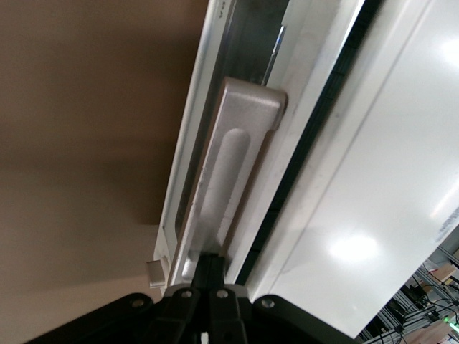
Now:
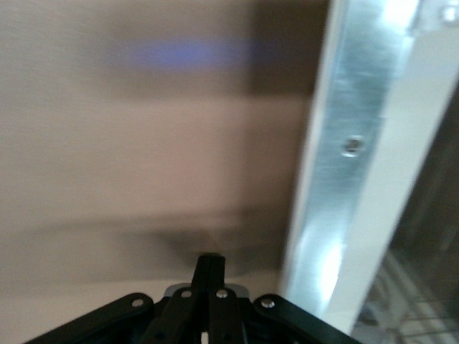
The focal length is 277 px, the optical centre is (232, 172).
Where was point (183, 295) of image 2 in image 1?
on the gripper
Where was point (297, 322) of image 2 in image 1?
on the gripper
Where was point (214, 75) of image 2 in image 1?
out of view
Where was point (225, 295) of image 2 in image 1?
on the gripper
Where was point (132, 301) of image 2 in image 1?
on the gripper
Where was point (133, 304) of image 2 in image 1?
on the gripper
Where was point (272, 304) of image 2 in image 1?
on the gripper
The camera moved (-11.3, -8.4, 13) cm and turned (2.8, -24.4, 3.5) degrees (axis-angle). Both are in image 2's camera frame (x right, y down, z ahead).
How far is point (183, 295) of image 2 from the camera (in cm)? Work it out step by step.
Match in image 1: it moves with the camera, so can't triangulate
Estimated depth: about 10.6 cm
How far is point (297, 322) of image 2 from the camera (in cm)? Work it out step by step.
Match in image 1: it moves with the camera, so can't triangulate
Estimated depth: about 9.0 cm
